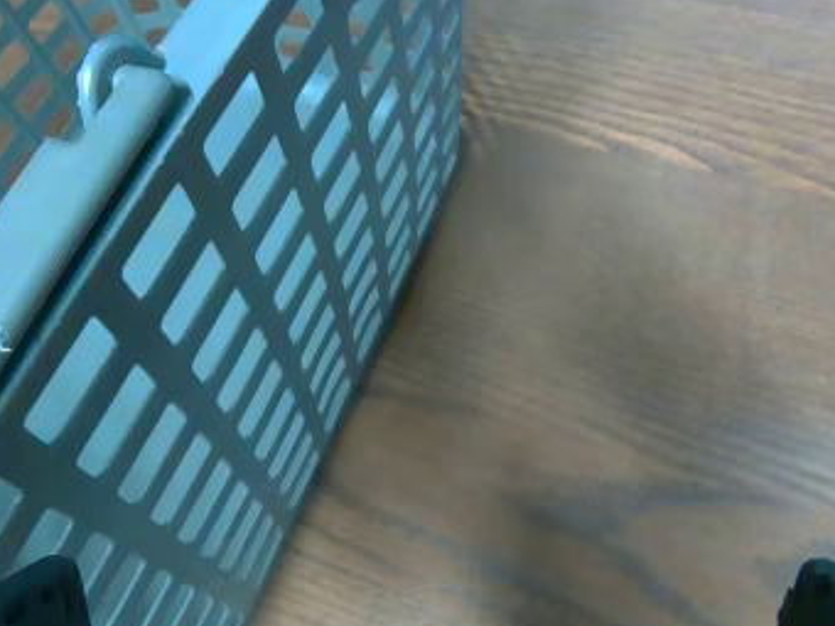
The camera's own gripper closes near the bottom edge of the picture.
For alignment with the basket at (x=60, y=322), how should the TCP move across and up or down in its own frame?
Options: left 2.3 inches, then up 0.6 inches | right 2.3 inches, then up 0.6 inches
left 2.3 inches, then up 0.6 inches
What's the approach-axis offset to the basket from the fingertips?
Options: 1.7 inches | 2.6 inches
1.7 inches
